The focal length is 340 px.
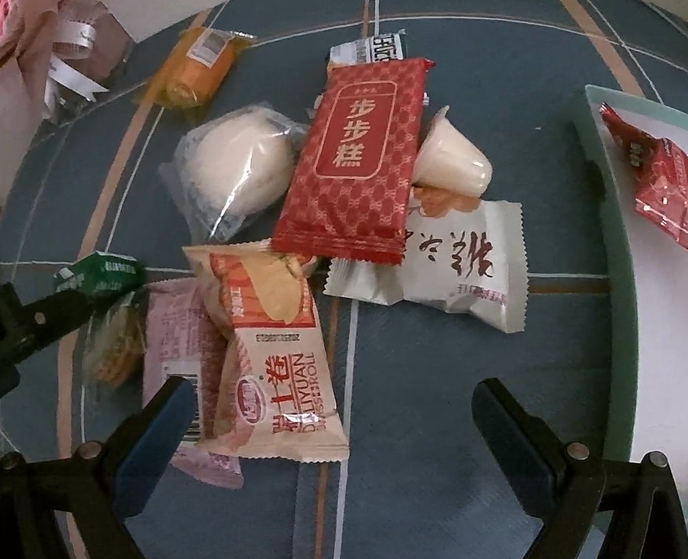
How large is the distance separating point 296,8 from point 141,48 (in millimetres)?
266

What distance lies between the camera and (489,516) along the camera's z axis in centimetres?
11.5

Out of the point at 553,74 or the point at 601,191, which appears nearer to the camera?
the point at 601,191

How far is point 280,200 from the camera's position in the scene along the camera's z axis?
0.19 metres

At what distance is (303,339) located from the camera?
0.14m

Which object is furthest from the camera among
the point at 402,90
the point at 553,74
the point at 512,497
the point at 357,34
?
the point at 357,34

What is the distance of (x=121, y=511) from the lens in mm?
49

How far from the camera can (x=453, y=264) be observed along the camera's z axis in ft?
0.45

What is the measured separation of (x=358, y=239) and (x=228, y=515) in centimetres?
16.0

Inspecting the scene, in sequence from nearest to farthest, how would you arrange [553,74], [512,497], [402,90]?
[512,497]
[402,90]
[553,74]

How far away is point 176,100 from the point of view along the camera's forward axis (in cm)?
21.0

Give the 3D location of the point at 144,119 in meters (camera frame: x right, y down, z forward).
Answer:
(-0.193, -0.158, 0.257)

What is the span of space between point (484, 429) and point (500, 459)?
1.3 centimetres

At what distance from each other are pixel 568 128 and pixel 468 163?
92 mm

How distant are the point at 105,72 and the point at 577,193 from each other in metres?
0.54

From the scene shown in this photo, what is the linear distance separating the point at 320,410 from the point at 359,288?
55 mm

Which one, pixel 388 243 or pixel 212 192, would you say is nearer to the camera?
pixel 388 243

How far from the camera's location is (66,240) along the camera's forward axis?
0.24 m

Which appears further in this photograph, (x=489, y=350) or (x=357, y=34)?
(x=357, y=34)

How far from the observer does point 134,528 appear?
148mm

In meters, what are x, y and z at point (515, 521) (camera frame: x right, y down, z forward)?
(0.082, 0.112, 0.110)

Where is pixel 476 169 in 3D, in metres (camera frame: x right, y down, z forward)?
(0.063, -0.052, 0.143)

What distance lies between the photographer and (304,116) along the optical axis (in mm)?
202
